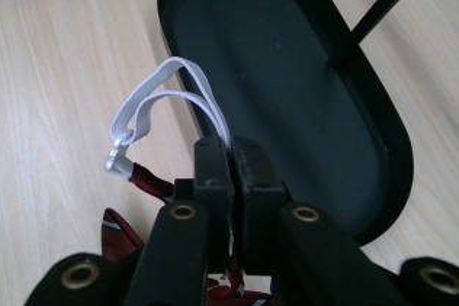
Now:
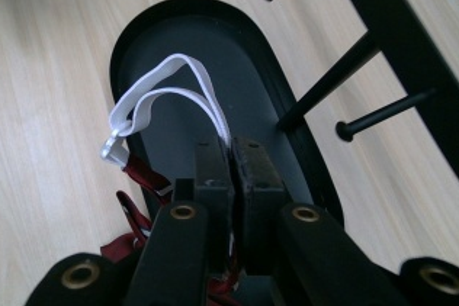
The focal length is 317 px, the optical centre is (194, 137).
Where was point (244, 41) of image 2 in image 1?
out of view
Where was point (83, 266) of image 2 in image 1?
on the gripper
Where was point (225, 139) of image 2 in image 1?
on the gripper
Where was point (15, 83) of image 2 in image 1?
[55, 23]
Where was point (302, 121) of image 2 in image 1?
[358, 51]
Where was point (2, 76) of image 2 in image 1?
[42, 16]
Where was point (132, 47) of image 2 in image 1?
out of view
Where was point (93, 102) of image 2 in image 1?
[136, 41]
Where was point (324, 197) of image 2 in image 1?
[382, 132]
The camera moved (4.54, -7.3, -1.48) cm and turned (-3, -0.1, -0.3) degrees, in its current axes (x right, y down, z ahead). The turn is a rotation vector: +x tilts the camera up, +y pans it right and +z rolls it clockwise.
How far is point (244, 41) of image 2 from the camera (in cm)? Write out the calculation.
Match in image 1: out of view, so can't triangulate
Estimated depth ~ 32.7 cm
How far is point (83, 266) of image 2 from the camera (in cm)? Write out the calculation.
Match in image 1: it moves with the camera, so can't triangulate
Estimated depth ~ 5.7 cm
